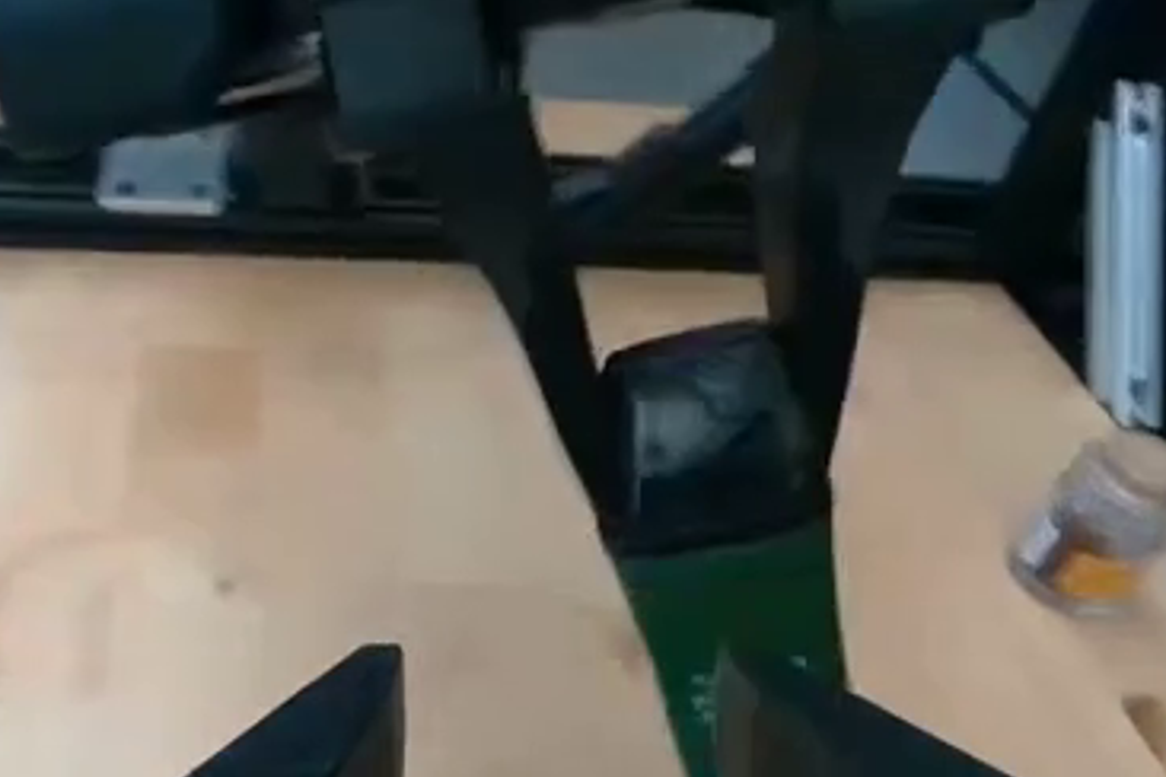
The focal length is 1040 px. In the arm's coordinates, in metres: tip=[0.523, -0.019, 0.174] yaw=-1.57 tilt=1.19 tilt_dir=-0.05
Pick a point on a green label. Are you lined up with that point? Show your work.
Green label: pixel (737, 597)
Spot straight below the gripper: below the image
Offset right in the image ≈ 0.029 m
Offset up in the image ≈ 0.029 m
Image right, in the arm's axes = (cos(yaw), sin(yaw)) = (cos(-1.57), sin(-1.57)) = (0.001, -1.000)
Image up, in the arm's axes = (-sin(yaw), cos(yaw)) = (1.000, 0.001)
Move = offset right × image right + offset up × image up = 0.029 × (0.001, -1.000) + 0.029 × (1.000, 0.001) = (0.029, -0.029) m
Target = tip + move = (0.523, -0.019) + (0.029, -0.029) = (0.552, -0.048) m
Length of the move = √(0.029² + (-0.029)²) = 0.041 m
Lined up (within 0.02 m)? 0.041 ≥ 0.02, so no
